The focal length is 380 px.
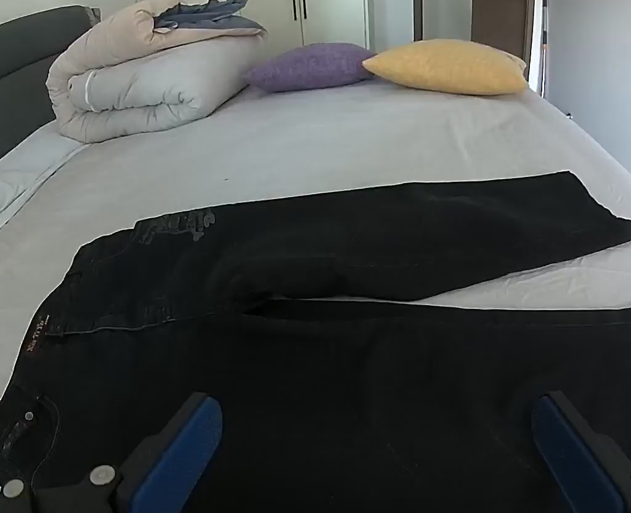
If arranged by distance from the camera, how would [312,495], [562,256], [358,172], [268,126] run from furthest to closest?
[268,126]
[358,172]
[562,256]
[312,495]

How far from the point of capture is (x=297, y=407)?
291 millimetres

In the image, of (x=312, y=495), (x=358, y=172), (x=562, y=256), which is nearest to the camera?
(x=312, y=495)

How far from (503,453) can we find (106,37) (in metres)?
1.500

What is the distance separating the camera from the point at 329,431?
0.271 m

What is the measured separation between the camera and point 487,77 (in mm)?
927

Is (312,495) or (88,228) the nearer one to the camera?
(312,495)

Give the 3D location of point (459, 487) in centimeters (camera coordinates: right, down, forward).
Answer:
(9.7, 16.3, 21.9)

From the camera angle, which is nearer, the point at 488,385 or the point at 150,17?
the point at 488,385

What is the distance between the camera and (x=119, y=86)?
110.5cm

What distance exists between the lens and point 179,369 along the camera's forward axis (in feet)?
1.106

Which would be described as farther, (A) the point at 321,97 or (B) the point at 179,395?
(A) the point at 321,97

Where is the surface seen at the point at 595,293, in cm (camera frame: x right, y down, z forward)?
(30.3, 3.6, 33.3)

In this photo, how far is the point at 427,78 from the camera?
100.7 centimetres

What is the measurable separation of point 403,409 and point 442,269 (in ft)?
0.537

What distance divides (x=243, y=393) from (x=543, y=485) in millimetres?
254

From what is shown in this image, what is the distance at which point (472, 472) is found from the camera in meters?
0.225

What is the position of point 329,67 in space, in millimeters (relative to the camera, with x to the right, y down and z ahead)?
(26, -634, 1169)

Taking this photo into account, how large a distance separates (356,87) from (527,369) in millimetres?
1095

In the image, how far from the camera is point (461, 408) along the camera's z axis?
26.6cm

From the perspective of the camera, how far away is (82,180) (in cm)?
94.1

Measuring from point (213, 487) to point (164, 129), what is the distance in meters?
1.153

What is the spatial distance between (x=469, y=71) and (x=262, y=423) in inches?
41.58
